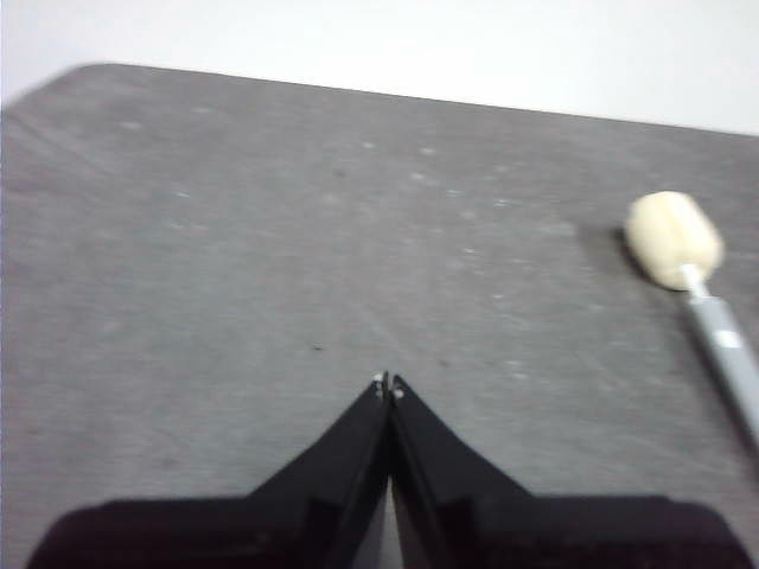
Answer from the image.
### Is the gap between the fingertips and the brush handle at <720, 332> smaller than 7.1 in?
No.

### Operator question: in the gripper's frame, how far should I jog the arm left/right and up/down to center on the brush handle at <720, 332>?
8.0 in right / 2.8 in down.

